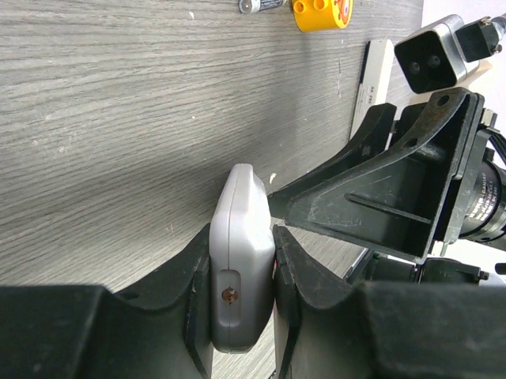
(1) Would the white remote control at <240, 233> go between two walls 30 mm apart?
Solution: Yes
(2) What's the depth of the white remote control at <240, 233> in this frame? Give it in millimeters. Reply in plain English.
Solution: The white remote control at <240, 233> is at a depth of 104 mm.
